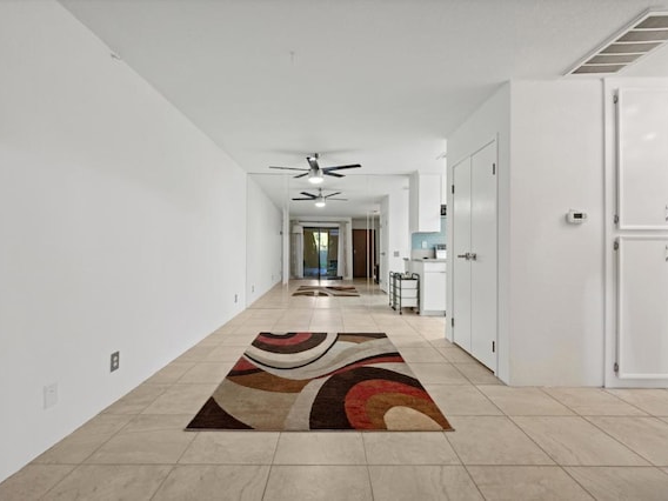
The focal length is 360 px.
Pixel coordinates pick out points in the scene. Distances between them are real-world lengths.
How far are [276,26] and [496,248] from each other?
239 cm

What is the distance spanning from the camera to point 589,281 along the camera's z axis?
2.89m

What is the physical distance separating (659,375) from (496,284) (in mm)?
1366

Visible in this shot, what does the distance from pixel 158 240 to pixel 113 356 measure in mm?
1055

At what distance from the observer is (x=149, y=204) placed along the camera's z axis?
296 centimetres

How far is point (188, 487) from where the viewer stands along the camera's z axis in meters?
1.62

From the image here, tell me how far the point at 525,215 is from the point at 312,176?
2.88 meters

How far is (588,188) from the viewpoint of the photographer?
289cm

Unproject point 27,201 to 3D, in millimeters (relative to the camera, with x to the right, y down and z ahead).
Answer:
(-1528, -243, 1750)

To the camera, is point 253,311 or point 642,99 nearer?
point 642,99

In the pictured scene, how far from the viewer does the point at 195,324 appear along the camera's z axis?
396 cm

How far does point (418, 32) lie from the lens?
7.28ft

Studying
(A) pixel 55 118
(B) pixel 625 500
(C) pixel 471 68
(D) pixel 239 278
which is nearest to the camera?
(B) pixel 625 500

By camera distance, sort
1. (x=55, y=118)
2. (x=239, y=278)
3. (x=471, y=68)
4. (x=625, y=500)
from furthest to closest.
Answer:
1. (x=239, y=278)
2. (x=471, y=68)
3. (x=55, y=118)
4. (x=625, y=500)

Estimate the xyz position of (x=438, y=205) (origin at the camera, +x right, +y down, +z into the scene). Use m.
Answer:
(1.79, -0.78, 6.20)

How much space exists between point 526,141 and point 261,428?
2877mm

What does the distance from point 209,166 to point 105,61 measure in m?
2.09

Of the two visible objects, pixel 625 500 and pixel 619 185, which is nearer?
pixel 625 500

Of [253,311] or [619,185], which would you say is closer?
[619,185]

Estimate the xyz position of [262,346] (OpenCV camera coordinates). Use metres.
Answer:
(-0.79, 1.06, 3.94)

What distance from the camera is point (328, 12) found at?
2.03 meters

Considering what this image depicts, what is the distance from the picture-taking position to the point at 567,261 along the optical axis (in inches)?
114

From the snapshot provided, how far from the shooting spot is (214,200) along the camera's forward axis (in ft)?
15.1
